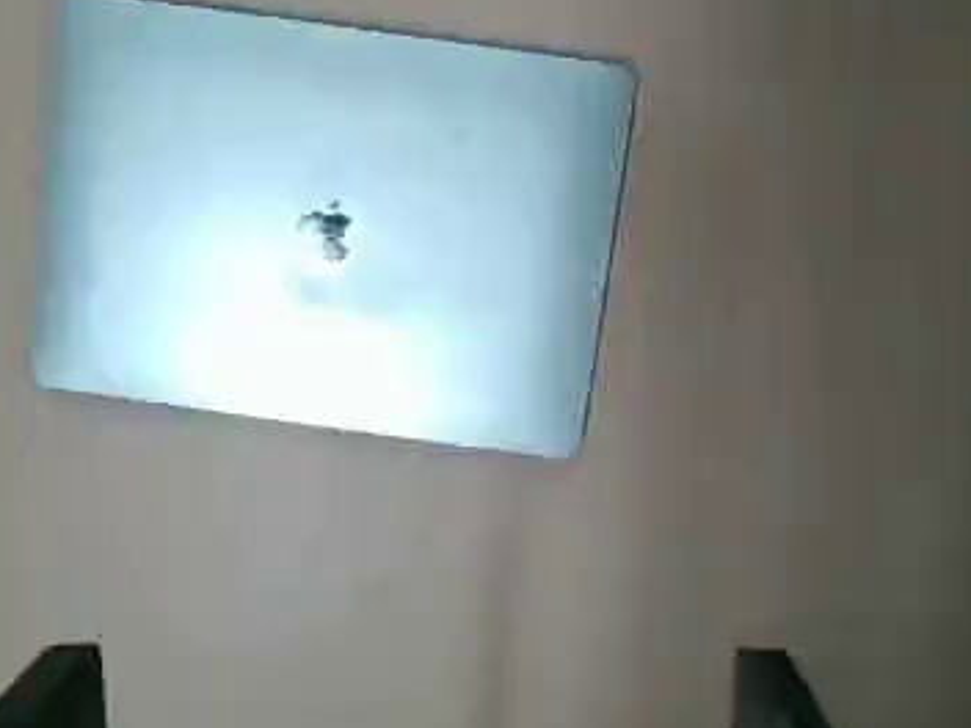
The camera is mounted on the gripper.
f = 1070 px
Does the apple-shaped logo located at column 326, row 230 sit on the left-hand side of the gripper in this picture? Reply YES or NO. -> YES
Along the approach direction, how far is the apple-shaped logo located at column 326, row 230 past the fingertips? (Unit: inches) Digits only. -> 17.0
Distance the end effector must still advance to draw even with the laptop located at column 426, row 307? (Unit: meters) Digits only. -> 0.432
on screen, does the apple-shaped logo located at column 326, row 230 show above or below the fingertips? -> above
